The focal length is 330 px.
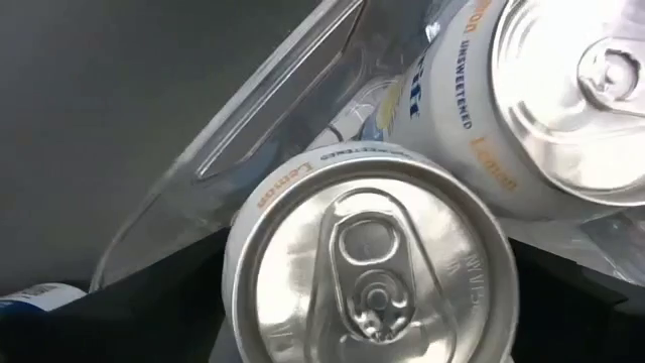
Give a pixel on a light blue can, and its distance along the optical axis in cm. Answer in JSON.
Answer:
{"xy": [372, 263], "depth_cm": 6.9}

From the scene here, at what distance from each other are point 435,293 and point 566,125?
43mm

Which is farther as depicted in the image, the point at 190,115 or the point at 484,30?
the point at 190,115

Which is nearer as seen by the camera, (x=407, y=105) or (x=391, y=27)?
(x=407, y=105)

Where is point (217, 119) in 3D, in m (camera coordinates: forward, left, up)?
(0.182, 0.060, 0.037)

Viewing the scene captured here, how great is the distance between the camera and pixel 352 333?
6.9cm

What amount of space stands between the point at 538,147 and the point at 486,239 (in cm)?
2.1

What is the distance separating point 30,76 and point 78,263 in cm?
10.6

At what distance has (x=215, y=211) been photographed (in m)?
0.18

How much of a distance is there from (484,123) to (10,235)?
9.18 inches

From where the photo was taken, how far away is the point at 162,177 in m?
0.18

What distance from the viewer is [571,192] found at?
0.07 meters

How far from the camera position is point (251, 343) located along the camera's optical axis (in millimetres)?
67

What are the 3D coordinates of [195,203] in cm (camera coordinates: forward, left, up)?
(18.1, 7.2, -1.0)

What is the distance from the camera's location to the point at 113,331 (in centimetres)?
5.2

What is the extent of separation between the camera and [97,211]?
17.8cm

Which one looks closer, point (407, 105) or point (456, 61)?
point (456, 61)

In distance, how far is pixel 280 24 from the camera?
0.609ft
